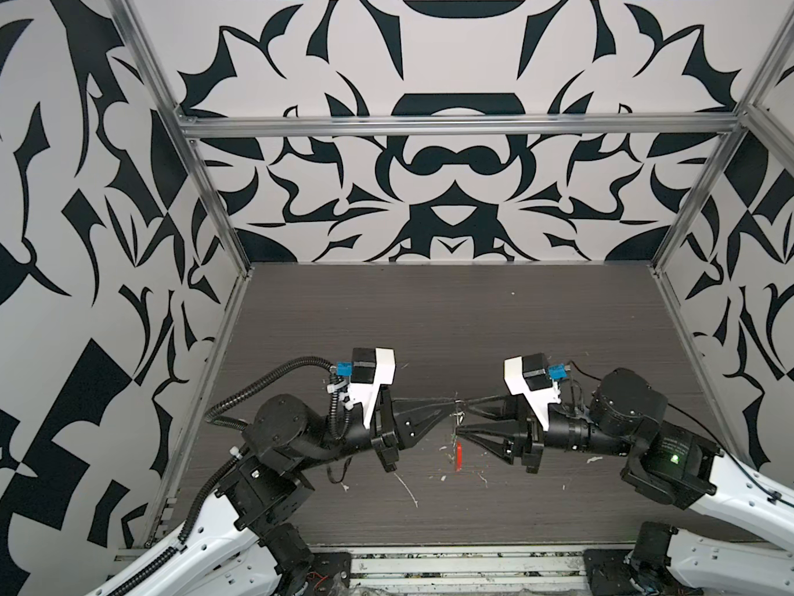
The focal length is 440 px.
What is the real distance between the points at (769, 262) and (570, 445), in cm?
66.9
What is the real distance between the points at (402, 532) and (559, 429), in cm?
44.2
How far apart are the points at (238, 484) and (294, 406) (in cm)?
12.6
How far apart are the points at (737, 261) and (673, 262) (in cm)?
26.4
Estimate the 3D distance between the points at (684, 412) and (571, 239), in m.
0.762
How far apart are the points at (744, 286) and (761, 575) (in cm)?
61.5
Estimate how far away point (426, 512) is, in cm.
82.6
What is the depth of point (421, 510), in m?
0.827
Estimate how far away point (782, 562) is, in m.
0.535
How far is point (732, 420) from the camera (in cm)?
98.5
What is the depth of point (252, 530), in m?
0.488
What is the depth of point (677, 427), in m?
0.510
